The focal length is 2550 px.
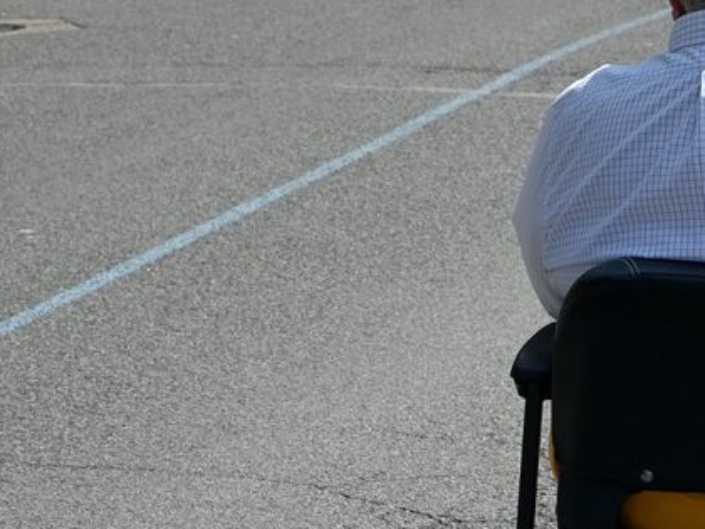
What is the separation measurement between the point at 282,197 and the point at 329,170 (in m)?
0.54

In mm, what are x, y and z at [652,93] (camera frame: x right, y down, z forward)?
(445, -256, 3788)

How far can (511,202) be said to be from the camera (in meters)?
9.73

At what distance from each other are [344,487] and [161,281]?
2207 millimetres

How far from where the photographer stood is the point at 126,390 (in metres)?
7.30

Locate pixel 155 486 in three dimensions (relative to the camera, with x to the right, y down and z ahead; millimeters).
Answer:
(-494, 557, 6454)

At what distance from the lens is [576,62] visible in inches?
505

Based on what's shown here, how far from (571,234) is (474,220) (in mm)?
5670

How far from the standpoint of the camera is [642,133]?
3752 mm

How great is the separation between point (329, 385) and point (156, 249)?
67.9 inches

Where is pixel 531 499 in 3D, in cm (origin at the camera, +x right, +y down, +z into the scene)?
(26, 35, 377)

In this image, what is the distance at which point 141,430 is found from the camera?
6.91 m

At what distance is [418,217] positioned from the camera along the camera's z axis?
9506 mm

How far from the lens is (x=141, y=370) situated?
7502 mm

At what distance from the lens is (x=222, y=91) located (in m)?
12.0

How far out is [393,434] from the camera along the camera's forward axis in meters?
6.91
